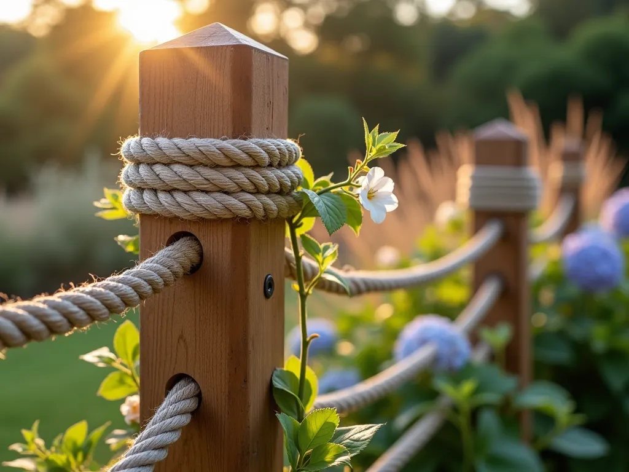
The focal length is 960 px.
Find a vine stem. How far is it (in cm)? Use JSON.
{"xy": [303, 311], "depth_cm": 91.4}
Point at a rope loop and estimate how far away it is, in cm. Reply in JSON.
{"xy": [210, 178], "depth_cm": 82.0}
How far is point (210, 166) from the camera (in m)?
0.827
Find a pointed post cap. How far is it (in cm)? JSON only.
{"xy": [216, 39], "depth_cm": 84.2}
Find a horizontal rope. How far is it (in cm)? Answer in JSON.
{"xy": [401, 274], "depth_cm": 128.5}
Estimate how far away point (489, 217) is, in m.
1.739
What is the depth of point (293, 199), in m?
0.883
